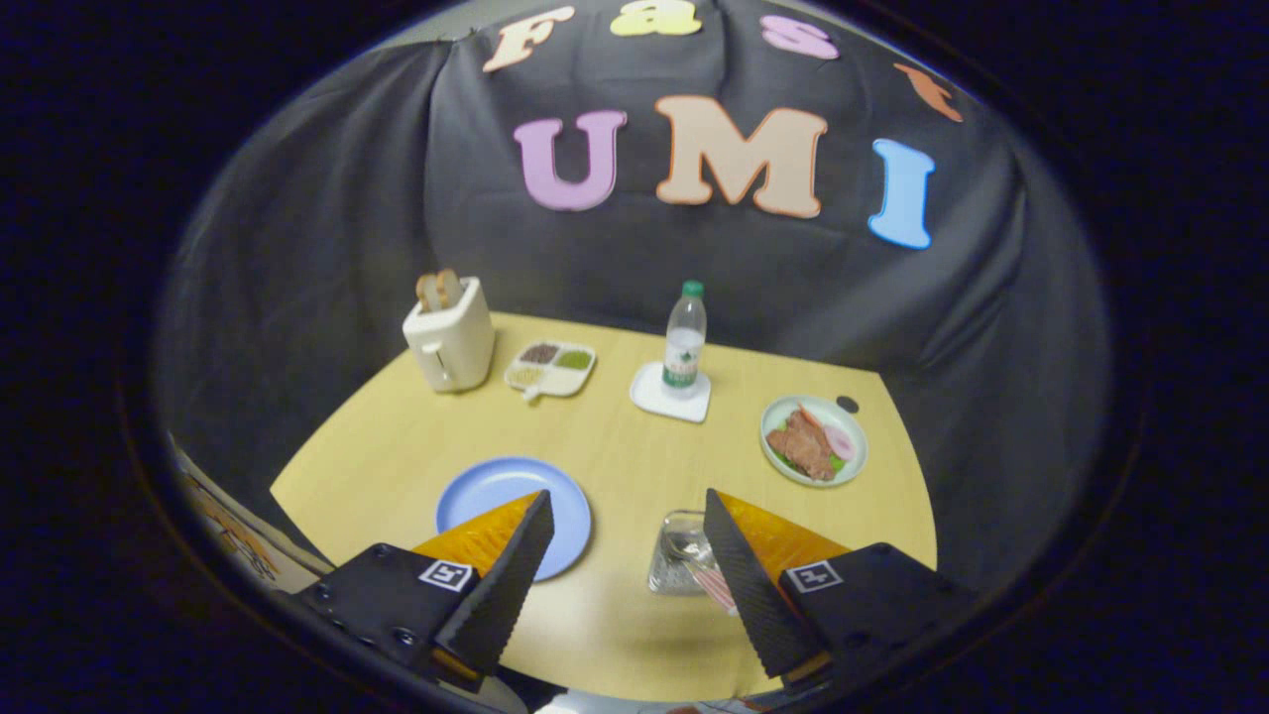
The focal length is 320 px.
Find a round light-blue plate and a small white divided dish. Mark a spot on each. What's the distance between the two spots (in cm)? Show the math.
Round light-blue plate: pixel (501, 486), depth ≈ 39.1 cm
Small white divided dish: pixel (550, 368), depth ≈ 59.6 cm
Offset across the image ≈ 18.8 cm
Depth offset = 59.6 − 39.1 = 20.5 cm
Total distance = √(offset across the image² + depth offset²) = √(18.8² + 20.5²) = 27.8 cm
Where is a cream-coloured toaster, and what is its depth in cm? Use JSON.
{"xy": [451, 342], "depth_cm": 48.0}
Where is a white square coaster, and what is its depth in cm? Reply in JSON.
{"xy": [672, 394], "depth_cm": 55.2}
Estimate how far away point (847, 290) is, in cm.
57.7
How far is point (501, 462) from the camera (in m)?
0.405
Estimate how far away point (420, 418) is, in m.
0.487
